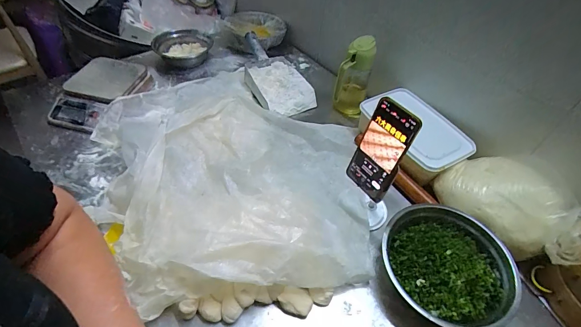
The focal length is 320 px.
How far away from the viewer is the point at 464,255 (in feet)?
1.674

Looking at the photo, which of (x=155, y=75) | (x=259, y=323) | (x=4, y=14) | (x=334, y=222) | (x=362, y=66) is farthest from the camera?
(x=4, y=14)

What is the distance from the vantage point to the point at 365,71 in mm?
742

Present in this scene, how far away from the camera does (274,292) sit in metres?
0.489

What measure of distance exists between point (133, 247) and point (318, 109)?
1.738 feet

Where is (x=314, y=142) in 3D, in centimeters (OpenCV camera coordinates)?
(5.4, -4.7, 72.1)

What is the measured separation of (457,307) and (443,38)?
502 mm

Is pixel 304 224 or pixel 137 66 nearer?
pixel 304 224

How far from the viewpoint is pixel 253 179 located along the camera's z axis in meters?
0.580

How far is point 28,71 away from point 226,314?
166.7cm

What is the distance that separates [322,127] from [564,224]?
474mm

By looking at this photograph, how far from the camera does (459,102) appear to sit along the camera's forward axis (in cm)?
78.9

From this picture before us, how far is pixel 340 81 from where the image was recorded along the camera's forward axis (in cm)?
77.0

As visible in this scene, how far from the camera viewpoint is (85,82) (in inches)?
30.85

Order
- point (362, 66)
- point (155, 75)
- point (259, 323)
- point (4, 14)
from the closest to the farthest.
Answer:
point (259, 323)
point (362, 66)
point (155, 75)
point (4, 14)

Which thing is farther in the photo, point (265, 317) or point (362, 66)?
point (362, 66)

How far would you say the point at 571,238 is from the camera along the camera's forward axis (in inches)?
18.92

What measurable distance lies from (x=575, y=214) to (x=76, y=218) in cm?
68.3

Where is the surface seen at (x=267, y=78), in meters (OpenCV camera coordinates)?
(-0.062, -0.233, 0.870)

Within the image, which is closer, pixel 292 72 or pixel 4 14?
pixel 292 72

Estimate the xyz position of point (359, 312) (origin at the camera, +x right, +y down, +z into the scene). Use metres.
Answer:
(0.109, 0.235, 0.503)

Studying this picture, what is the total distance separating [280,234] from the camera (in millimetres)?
489

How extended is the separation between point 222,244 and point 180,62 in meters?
0.641
